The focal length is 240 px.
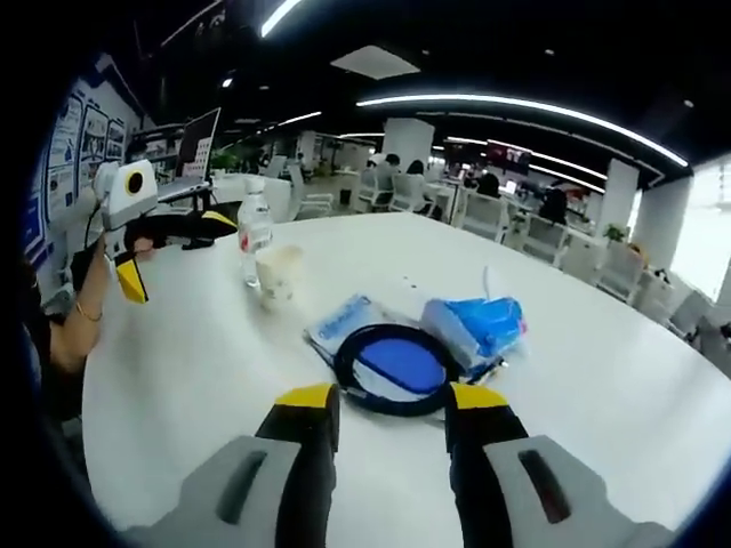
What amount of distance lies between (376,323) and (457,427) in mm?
243

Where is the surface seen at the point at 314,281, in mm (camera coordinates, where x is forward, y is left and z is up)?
(424, 129, -3)

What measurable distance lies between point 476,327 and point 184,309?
1.382 ft

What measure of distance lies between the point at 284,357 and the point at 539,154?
582.3 cm

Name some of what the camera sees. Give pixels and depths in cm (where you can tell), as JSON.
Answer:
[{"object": "clear water bottle", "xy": [251, 234]}, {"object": "blue crumpled wrapper", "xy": [480, 325], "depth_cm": 26.1}, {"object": "white round table", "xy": [206, 377], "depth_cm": 19.6}, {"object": "black cable coil", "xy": [394, 365]}, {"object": "paper cup", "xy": [279, 272], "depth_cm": 28.8}, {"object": "flat light-blue pack", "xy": [343, 322], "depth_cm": 30.4}]

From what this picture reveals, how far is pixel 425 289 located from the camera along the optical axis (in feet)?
1.488

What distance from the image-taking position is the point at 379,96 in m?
3.830

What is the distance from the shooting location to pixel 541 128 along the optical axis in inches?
141.41

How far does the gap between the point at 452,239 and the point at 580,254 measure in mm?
2587

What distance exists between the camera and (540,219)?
212.0cm

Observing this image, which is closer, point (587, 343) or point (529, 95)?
point (587, 343)

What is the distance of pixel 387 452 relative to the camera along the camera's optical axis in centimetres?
17.1

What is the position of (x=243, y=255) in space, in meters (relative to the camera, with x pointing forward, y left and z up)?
(0.343, 0.231, 0.040)

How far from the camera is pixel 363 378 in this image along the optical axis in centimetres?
24.0

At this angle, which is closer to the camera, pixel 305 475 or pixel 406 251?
pixel 305 475

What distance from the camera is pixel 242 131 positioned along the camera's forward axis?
3.934 m

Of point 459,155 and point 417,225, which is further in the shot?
point 459,155

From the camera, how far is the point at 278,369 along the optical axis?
23.6 centimetres
